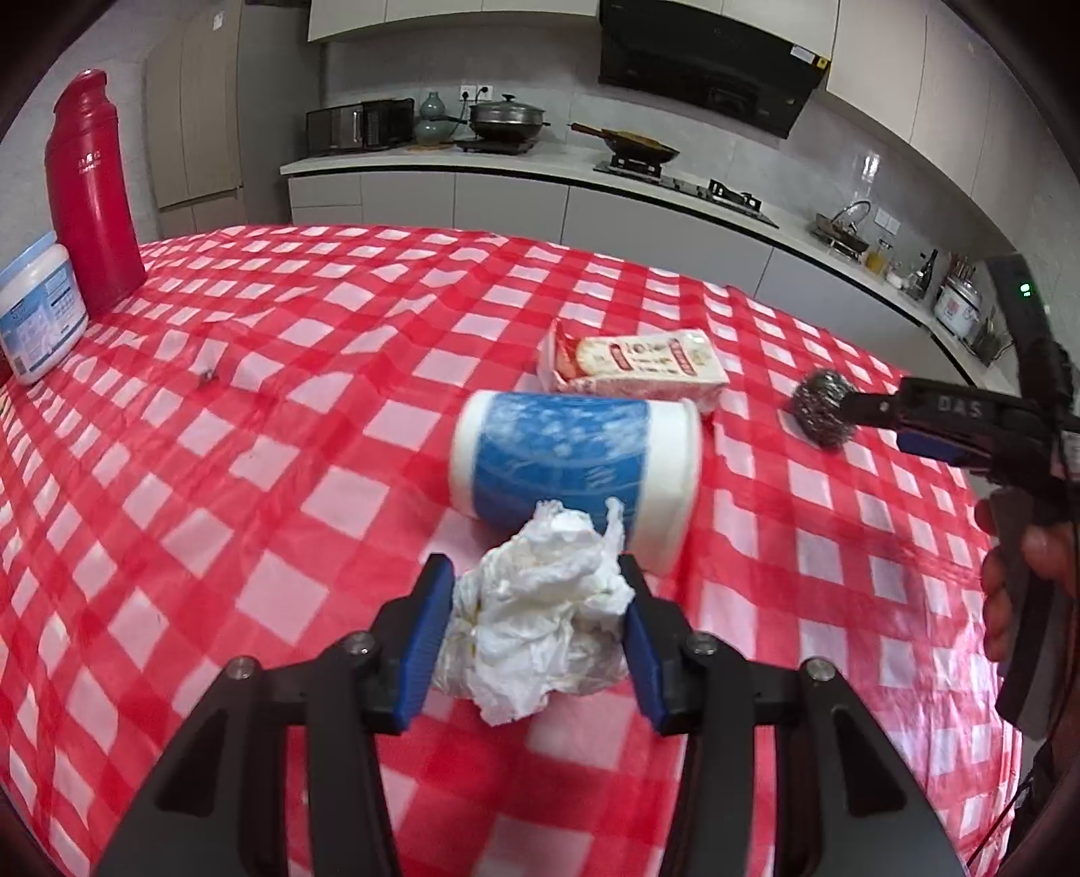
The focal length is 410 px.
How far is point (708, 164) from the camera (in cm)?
137.0
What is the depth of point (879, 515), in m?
0.202
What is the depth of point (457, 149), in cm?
133.8
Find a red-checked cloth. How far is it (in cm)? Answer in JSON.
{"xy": [227, 476], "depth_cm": 17.1}
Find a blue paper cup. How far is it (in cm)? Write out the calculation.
Pixel: (523, 448)
Edge pixels: (449, 475), (697, 489)
Apparent size = sqrt((697 - 449)^2 + (489 - 475)^2) = 248 px
Real size ≈ 8.4 cm
Depth = focal length * real size / apparent size = 410 * 8.4 / 248 = 13.9 cm
